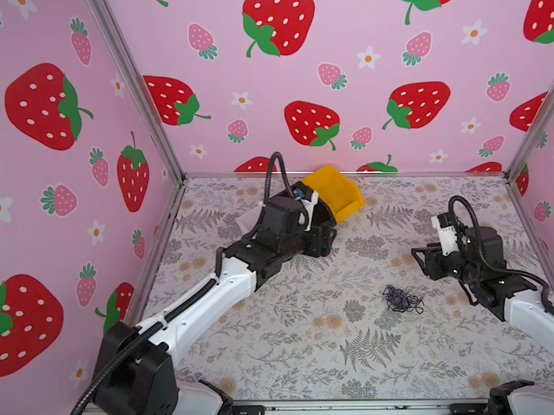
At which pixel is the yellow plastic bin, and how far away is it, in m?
(344, 196), 1.104 m
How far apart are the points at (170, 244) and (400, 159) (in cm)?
79.9
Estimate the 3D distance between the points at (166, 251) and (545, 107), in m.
1.213
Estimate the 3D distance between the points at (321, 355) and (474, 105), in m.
0.849
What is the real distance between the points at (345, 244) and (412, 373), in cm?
39.0
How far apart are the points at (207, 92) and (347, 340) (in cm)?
79.8
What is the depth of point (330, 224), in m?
1.055
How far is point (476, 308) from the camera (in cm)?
92.5
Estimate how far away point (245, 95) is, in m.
1.037
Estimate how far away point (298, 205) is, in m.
0.658
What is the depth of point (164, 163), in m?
1.187
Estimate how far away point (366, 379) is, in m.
0.815
